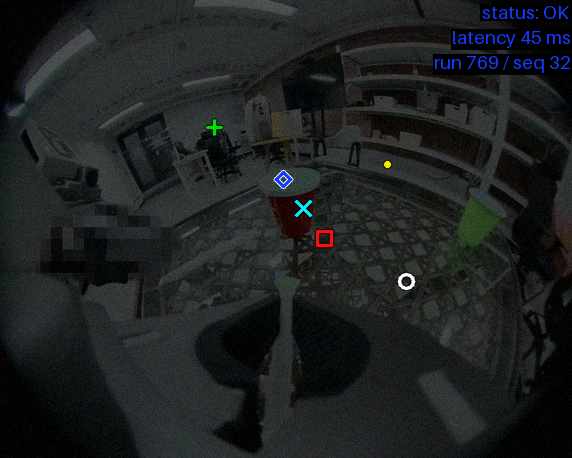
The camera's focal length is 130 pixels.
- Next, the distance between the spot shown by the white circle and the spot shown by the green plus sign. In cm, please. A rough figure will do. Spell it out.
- six hundred four centimetres
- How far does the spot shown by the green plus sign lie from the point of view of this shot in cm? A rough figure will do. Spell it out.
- three hundred ninety-three centimetres
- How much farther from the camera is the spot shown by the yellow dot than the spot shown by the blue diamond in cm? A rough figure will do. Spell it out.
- one hundred sixty-seven centimetres
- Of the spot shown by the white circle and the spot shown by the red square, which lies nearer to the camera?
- the spot shown by the white circle
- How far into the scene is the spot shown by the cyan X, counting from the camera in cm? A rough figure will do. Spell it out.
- sixteen centimetres
